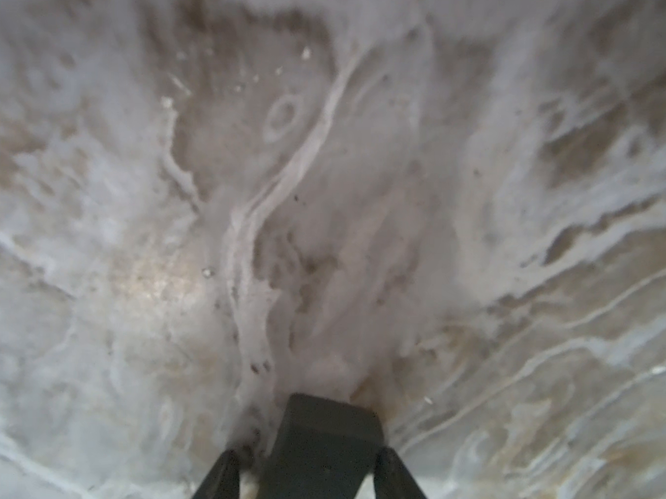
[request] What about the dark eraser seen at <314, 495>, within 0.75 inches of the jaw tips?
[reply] yes
